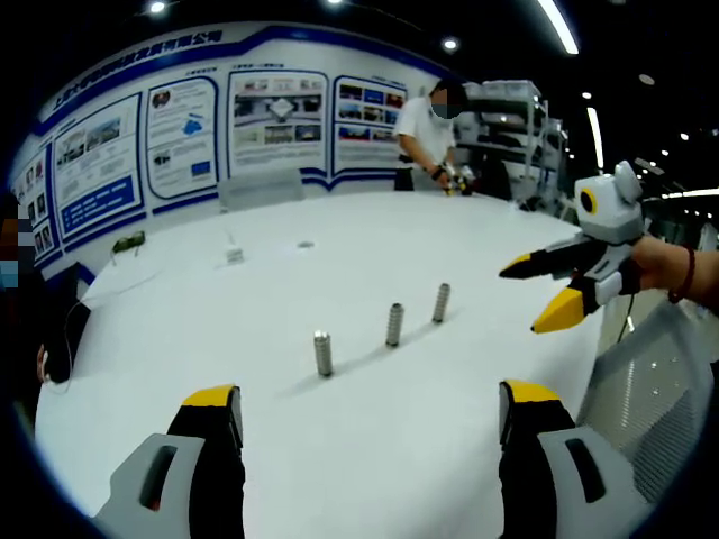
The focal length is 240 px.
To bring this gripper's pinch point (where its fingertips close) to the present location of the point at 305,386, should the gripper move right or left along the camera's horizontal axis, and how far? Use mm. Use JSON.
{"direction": "left", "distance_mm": 66}

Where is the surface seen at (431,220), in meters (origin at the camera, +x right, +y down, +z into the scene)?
(0.234, -0.193, 0.802)

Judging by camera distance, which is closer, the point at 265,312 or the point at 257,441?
the point at 257,441

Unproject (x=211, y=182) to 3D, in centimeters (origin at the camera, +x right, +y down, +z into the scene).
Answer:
(-134.9, -81.6, 165.5)

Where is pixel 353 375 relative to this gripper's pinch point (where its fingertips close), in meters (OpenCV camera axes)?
(-0.017, 0.048, 0.123)

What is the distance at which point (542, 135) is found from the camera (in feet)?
6.925

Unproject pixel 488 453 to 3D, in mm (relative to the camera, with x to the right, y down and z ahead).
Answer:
(110, 159, 148)

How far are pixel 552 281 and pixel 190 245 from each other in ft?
3.218

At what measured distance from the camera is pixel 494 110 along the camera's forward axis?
6.616ft

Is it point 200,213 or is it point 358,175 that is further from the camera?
point 358,175

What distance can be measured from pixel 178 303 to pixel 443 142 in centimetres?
168.0

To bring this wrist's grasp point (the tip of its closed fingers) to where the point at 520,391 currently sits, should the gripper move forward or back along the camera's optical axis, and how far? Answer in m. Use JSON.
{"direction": "back", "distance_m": 0.037}

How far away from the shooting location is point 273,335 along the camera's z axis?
28.7 cm

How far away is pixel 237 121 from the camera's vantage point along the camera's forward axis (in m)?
1.521

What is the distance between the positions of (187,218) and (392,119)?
2.418 meters

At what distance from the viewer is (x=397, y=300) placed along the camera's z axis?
36.7 cm

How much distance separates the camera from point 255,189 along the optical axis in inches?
39.55

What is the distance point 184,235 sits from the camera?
66.9 cm

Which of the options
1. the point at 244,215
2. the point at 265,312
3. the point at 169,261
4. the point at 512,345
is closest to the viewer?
the point at 512,345

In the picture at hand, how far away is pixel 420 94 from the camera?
7.698ft

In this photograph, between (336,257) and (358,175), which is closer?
(336,257)

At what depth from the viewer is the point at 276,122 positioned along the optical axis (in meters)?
1.725

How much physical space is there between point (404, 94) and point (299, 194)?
222.9 centimetres

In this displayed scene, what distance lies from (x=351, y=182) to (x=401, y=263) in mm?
2214

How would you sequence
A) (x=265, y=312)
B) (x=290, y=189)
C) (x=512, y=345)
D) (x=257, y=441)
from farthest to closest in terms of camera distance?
(x=290, y=189) → (x=265, y=312) → (x=512, y=345) → (x=257, y=441)

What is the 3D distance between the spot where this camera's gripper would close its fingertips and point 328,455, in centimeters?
10.7

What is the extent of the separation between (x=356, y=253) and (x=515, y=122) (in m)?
3.907
